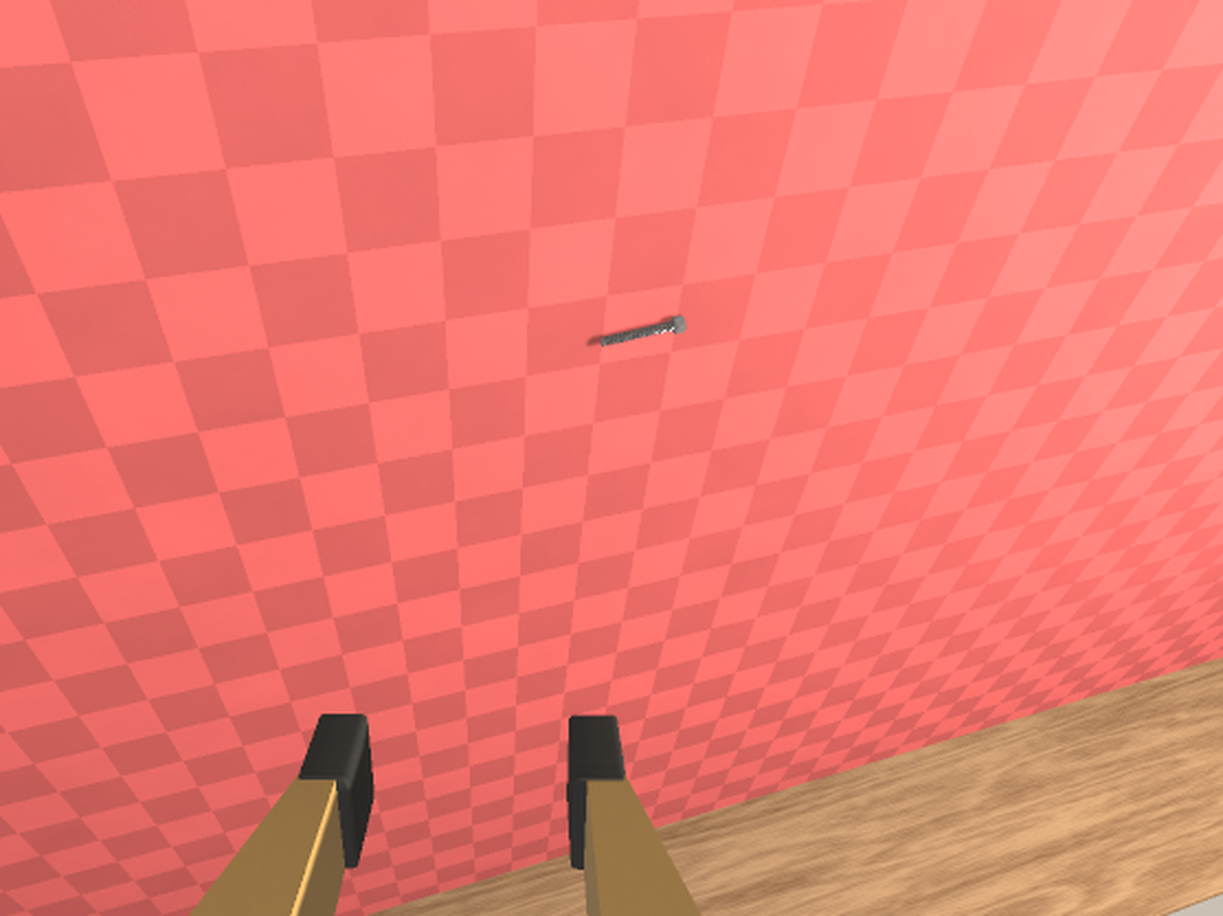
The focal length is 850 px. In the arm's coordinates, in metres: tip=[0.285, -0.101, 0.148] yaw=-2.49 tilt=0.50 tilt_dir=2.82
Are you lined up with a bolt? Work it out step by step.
Bolt: at (644, 332)
Where the gripper would land: (322, 237)
Offset right in the picture ≈ 0.113 m
Offset up in the picture ≈ -0.056 m
Picture right, in the arm's axes = (cos(yaw), sin(yaw)) = (cos(-2.49), sin(-2.49)) = (-0.795, -0.606)
Picture up, in the arm's axes = (-sin(yaw), cos(yaw)) = (0.606, -0.795)
Move = offset right · picture right + offset up · picture up = 0.113 · (-0.795, -0.606) + (-0.056) · (0.606, -0.795) = (-0.124, -0.024) m
Goal = tip + move = (0.285, -0.101) + (-0.124, -0.024) = (0.161, -0.125) m
Distance to move = √((-0.124)² + (-0.024)²) = 0.126 m
Lined up (within 0.02 m)? 0.126 ≥ 0.02, so no
